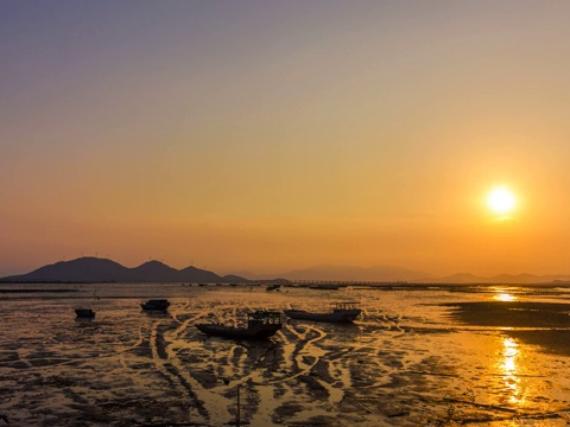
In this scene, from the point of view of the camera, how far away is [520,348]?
45.5 m

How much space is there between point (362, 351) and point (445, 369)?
9.13 m

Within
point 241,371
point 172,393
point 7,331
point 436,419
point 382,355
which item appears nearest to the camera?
point 436,419

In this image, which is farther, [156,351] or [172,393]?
[156,351]

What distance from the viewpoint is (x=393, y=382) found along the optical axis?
101 feet

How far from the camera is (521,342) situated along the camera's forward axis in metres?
49.4

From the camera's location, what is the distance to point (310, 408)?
24.9 metres

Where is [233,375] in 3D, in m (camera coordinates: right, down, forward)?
(-3.17, 9.97, 32.98)

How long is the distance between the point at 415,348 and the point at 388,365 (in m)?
9.47

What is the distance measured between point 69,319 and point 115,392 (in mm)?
46711

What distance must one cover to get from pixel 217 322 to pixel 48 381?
38335 millimetres

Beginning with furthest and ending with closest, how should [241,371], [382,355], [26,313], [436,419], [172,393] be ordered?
1. [26,313]
2. [382,355]
3. [241,371]
4. [172,393]
5. [436,419]

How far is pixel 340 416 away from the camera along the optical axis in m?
23.6

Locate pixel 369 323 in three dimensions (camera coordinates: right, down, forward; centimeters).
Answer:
(1083, 1405, 6860)

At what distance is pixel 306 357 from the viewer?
132ft

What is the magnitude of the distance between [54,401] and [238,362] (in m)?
14.2

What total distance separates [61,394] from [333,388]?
1418cm

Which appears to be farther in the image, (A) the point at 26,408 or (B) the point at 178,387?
(B) the point at 178,387

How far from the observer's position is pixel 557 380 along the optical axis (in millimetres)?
31583

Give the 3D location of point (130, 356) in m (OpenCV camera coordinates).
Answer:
(-11.51, 10.64, 39.85)

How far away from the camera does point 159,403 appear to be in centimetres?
2563

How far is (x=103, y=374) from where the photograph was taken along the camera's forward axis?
3285 centimetres

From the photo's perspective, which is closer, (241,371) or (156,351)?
(241,371)
